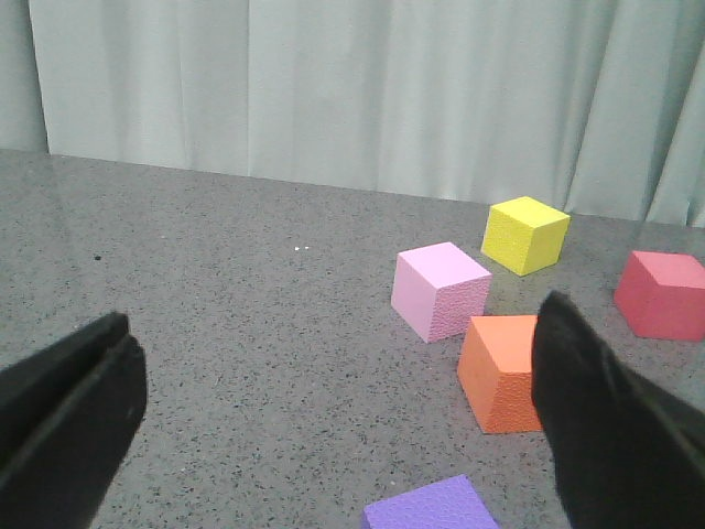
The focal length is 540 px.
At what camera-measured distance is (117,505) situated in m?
0.32

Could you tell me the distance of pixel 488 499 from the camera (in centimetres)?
34.7

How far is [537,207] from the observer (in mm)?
603

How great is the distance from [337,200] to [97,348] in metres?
0.65

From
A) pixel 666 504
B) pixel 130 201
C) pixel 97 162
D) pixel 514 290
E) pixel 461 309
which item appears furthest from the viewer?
pixel 97 162

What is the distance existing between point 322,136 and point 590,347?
668 mm

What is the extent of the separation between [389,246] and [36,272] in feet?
1.19

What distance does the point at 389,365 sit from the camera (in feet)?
1.47

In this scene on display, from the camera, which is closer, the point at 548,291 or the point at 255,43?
the point at 548,291

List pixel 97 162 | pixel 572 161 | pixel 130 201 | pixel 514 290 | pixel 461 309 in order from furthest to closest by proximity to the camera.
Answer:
pixel 97 162
pixel 572 161
pixel 130 201
pixel 514 290
pixel 461 309

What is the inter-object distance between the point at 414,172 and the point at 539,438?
0.43m

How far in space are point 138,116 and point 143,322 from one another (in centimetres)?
38.3

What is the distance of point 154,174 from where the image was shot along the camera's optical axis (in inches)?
29.37

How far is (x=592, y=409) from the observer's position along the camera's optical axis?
8.2cm

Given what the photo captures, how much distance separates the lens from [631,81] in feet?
2.12

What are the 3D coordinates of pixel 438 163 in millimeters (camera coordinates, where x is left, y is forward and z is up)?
(-116, 736, 104)

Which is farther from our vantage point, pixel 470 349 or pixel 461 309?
pixel 461 309

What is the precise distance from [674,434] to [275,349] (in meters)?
0.41

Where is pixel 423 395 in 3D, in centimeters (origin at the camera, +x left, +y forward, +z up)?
(-5.5, 42.2, -12.1)

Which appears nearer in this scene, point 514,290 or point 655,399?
point 655,399

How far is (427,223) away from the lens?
685 mm

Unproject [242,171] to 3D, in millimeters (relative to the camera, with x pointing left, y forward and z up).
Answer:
(157, 768, 97)

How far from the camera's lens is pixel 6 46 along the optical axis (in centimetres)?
72.2
